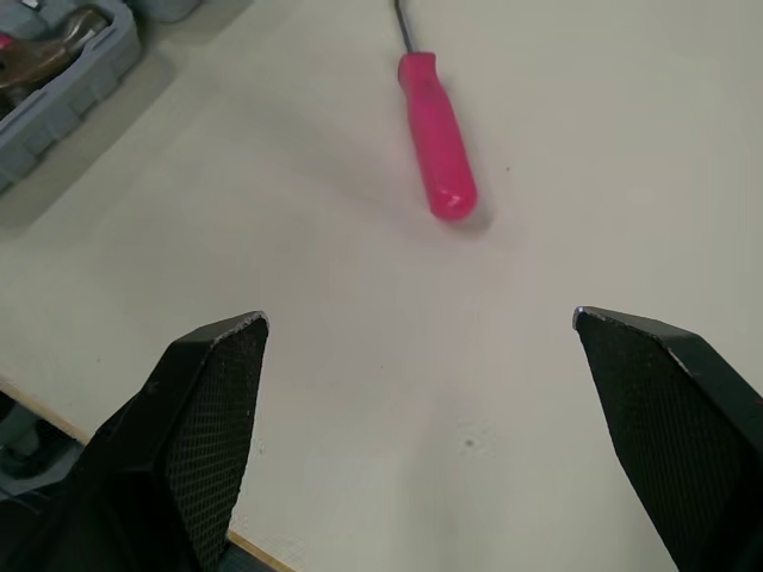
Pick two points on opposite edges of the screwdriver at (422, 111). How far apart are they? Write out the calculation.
Physical size ≈ 2.0 cm
Endpoints: (408, 115), (450, 104)
Apparent size = √((450 - 408)² + (115 - 104)²) = 43 px
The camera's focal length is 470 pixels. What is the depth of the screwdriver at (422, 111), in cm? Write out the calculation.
Depth = focal length · physical size / apparent size = 470 · 2.0 / 43 = 21.9 cm
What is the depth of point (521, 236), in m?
0.21
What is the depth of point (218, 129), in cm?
21.1
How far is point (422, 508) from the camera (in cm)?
17.2
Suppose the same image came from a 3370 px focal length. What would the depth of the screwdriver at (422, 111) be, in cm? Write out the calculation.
Depth = focal length · physical size / apparent size = 3370 · 2.0 / 43 = 156.7 cm
